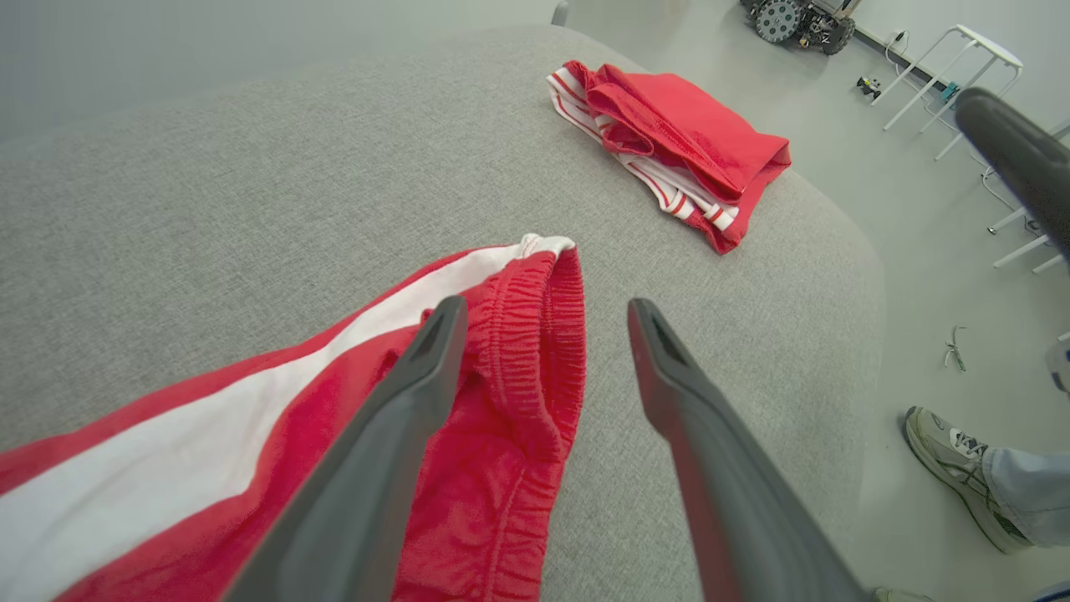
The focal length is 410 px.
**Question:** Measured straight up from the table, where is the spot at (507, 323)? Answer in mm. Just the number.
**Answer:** 53

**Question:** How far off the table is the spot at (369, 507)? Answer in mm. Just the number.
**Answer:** 87

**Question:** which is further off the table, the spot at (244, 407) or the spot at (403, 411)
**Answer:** spot at (403, 411)

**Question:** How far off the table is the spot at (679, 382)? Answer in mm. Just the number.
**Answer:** 97

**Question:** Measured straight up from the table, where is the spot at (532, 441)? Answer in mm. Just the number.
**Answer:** 16

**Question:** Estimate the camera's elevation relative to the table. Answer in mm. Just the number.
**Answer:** 159

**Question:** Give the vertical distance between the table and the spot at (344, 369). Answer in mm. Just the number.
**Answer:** 34

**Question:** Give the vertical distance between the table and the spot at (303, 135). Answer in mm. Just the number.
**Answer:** 0

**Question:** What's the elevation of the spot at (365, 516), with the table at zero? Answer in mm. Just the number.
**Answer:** 88

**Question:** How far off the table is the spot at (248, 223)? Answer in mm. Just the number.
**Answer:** 0

